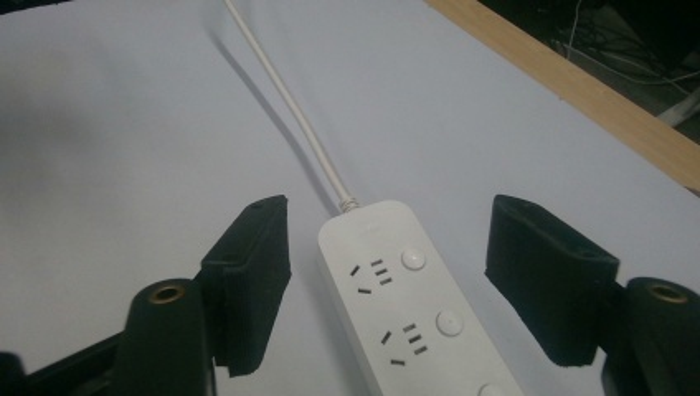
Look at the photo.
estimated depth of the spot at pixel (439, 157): 31.4 cm.
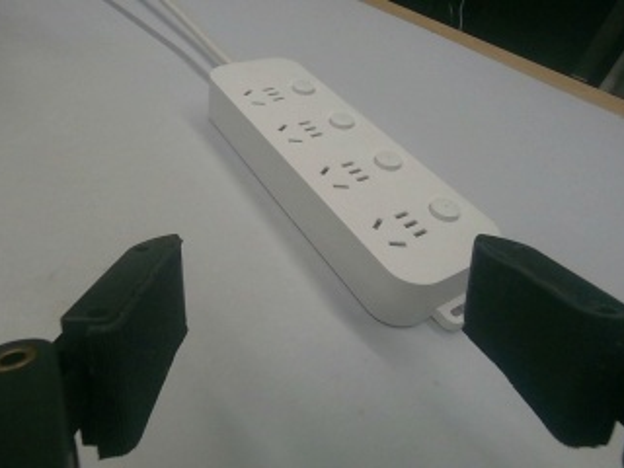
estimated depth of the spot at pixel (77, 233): 20.0 cm.
